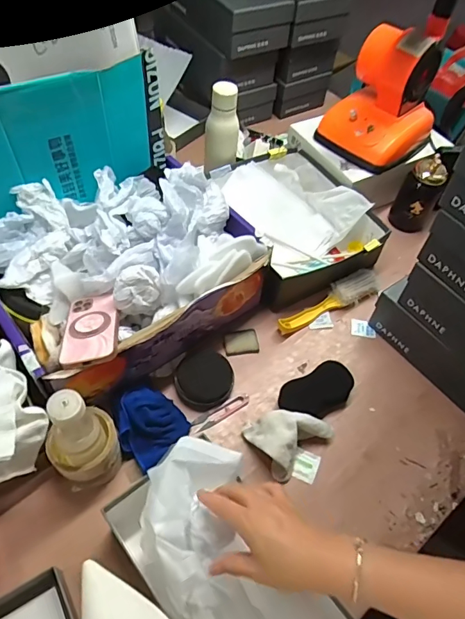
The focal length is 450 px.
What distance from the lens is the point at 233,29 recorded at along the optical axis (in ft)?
3.034

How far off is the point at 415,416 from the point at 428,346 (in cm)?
11.6

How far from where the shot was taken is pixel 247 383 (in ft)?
2.413

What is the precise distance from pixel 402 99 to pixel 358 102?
8.2 cm

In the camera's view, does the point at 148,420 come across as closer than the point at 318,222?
Yes

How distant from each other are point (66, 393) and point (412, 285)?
51.1 cm

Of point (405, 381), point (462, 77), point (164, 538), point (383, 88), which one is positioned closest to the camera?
point (164, 538)

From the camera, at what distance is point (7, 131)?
622mm

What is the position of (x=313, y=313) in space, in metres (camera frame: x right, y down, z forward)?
(0.148, 0.007, 0.824)

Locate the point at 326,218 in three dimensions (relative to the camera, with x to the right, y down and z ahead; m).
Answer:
(0.183, -0.177, 0.884)

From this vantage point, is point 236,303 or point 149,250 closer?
point 149,250

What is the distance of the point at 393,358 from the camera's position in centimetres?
78.2

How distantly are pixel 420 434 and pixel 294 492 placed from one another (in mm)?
225

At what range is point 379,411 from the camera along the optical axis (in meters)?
0.725

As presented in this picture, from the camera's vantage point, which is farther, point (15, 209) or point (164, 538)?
point (15, 209)

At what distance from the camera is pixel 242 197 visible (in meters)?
0.917

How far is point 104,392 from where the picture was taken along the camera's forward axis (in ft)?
2.177

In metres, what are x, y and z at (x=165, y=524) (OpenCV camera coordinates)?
(-0.071, 0.231, 0.479)

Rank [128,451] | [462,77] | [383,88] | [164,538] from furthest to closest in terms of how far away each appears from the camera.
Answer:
1. [462,77]
2. [383,88]
3. [128,451]
4. [164,538]

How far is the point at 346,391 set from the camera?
720 mm

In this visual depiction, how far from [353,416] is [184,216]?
409 millimetres

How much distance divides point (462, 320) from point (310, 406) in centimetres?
25.4

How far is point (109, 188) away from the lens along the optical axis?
2.234ft
